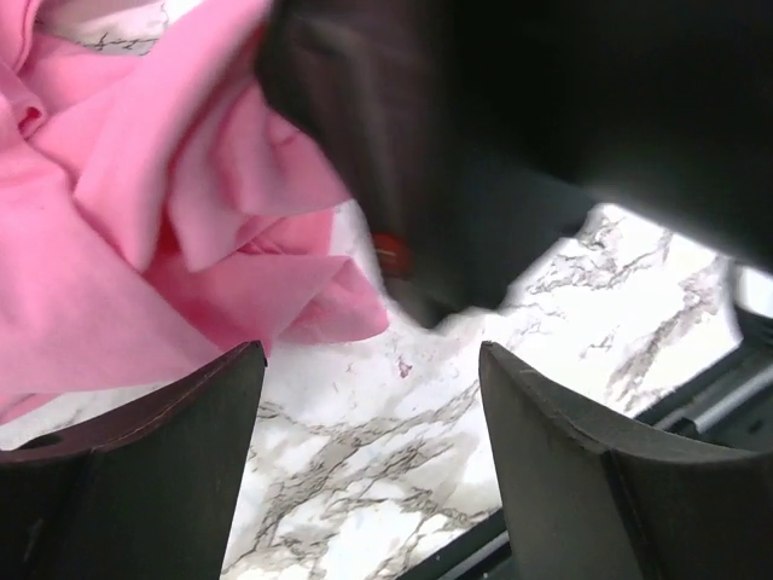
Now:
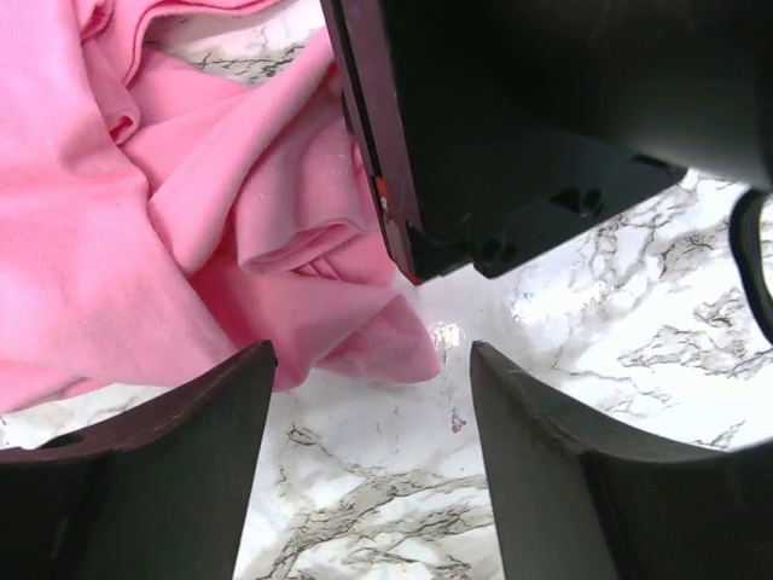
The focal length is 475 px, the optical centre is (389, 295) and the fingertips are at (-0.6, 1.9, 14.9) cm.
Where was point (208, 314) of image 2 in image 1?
[171, 309]
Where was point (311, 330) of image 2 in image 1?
[268, 307]
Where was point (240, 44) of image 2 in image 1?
[140, 22]
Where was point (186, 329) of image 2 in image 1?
[151, 328]
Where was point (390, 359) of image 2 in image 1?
[343, 321]
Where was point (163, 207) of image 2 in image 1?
[96, 204]
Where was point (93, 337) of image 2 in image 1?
[47, 352]
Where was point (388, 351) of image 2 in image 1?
[340, 313]
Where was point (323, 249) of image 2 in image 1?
[263, 226]
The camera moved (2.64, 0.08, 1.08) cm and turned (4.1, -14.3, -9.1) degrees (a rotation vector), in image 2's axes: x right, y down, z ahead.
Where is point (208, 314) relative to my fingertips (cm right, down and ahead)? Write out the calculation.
Same point in image 1: (171, 309)
Lens distortion: small
With the camera's turn undone = (171, 309) rotated by (-4.1, 14.3, 9.1) degrees = (299, 318)
Parallax in x = 299 - 208 = 91 px
Pixels from centre = 299 - 389 = -90 px
Depth = (focal length * move right - pixels from centre * move ahead) / parallax = (475 * 2.64 - (-90) * 1.08) / 91 = (1254 - (-97.2)) / 91 = 1351.2 / 91 = 14.8 cm
Right of the camera = (x - centre x) * depth / focal length = (208 - 389) * 14.8 / 475 = -5.6 cm
Down from the camera = (y - centre y) * depth / focal length = (314 - 295) * 14.8 / 475 = 0.6 cm
Offset = (right, down, depth) - fingertips = (-5.6, 0.6, 14.8) - (-0.6, 1.9, 14.9) = (-5.0, -1.3, -0.1) cm
Between the fingers? no
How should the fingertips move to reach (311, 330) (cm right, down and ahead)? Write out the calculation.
Same point in image 1: (268, 307)
Lens distortion: small
With the camera's turn undone = (268, 307) rotated by (-4.1, 14.3, 9.1) degrees = (385, 331)
Parallax in x = 385 - 311 = 74 px
Pixels from centre = 385 - 389 = -4 px
Depth = (focal length * move right - pixels from centre * move ahead) / parallax = (475 * 2.64 - (-4) * 1.08) / 74 = (1254 - (-4.32)) / 74 = 1258.32 / 74 = 17.0 cm
Right of the camera = (x - centre x) * depth / focal length = (311 - 389) * 17.0 / 475 = -2.8 cm
Down from the camera = (y - centre y) * depth / focal length = (330 - 295) * 17.0 / 475 = 1.3 cm
Offset = (right, down, depth) - fingertips = (-2.8, 1.3, 17.0) - (-0.6, 1.9, 14.9) = (-2.2, -0.6, 2.1) cm
Between the fingers? no
